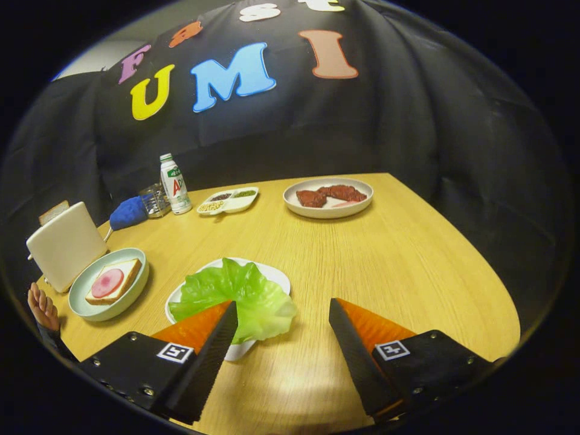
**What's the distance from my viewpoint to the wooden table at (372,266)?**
0.22 m or so.

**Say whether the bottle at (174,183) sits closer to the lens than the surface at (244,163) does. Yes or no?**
yes

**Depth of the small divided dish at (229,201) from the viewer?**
Looks like 0.51 m.

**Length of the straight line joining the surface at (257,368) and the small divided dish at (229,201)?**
Just about 0.47 m.

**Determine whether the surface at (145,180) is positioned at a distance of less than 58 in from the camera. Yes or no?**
yes

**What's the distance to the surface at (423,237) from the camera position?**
Roughly 0.25 m.

